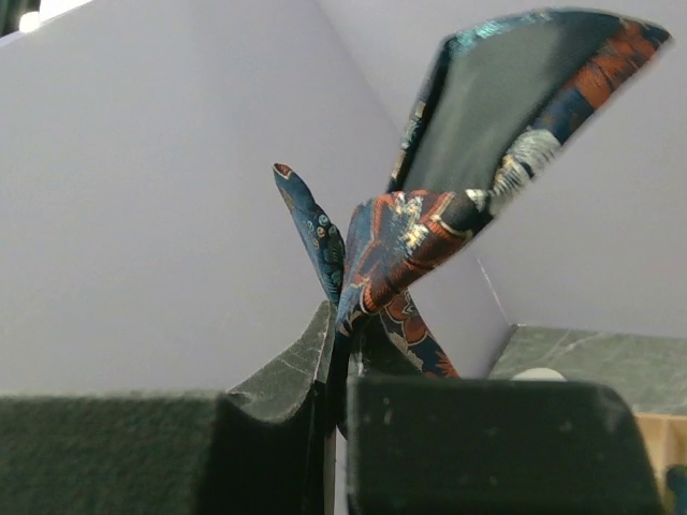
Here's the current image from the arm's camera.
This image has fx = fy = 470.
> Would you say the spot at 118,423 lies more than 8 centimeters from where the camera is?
no
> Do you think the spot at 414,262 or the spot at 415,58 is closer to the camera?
It's the spot at 414,262.
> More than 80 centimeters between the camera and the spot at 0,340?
no
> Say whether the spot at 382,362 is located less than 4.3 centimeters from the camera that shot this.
no
